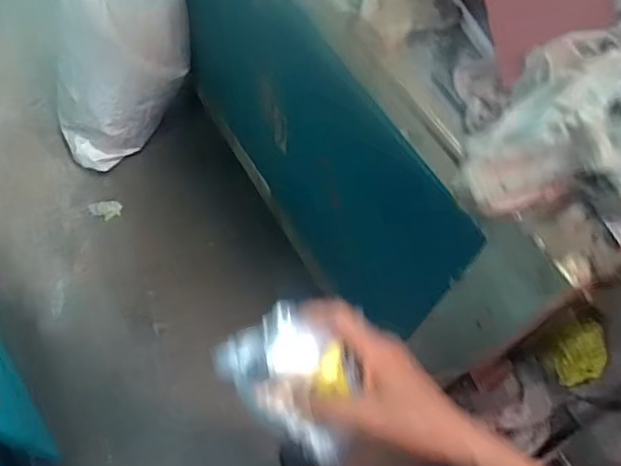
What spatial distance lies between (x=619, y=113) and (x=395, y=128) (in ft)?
0.904

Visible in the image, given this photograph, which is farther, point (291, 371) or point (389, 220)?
point (389, 220)

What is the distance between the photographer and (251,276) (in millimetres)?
1518

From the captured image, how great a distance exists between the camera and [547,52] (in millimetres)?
650

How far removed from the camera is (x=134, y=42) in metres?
1.343

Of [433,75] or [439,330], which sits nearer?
[433,75]

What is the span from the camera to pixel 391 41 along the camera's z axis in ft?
2.458

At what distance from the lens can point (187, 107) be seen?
1670 millimetres

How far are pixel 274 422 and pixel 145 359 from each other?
105.3cm

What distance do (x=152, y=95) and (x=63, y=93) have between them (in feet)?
0.812

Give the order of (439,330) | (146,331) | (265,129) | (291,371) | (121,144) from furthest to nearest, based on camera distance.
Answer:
(121,144), (146,331), (265,129), (439,330), (291,371)

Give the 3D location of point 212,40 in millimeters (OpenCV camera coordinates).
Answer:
(-248, -474, 1389)

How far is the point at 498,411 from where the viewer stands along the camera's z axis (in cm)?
97.5

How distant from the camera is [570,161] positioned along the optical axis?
0.611m

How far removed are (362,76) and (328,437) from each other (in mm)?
525

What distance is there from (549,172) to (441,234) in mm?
209

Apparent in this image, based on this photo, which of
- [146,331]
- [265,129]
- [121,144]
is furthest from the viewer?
[121,144]

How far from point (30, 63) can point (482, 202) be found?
169.1 centimetres

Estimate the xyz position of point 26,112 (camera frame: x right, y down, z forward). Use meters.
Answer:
(-0.908, -0.383, 1.739)

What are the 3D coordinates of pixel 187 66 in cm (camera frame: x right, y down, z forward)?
(-34.1, -45.3, 152.5)

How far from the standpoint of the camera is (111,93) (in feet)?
4.762

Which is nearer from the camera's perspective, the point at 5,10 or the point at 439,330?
the point at 439,330

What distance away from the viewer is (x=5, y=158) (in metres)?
1.665
